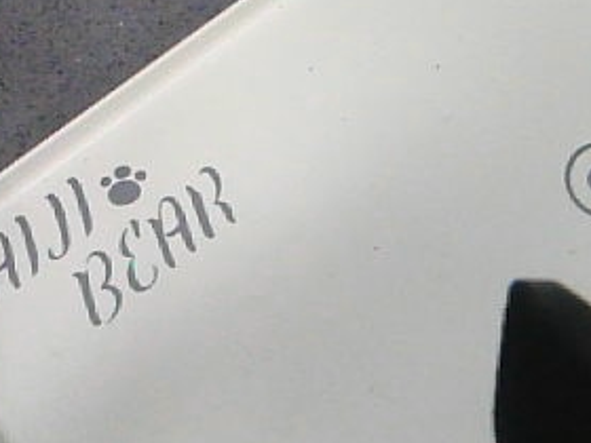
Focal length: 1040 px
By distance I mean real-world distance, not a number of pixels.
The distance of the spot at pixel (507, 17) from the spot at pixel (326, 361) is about 180 mm.
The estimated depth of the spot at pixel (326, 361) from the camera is 440 mm.
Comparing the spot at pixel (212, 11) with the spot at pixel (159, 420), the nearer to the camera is the spot at pixel (159, 420).
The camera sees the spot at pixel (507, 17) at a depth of 488 mm.
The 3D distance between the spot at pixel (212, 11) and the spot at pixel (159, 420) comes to 198 mm.
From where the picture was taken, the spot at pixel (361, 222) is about 459 mm away.
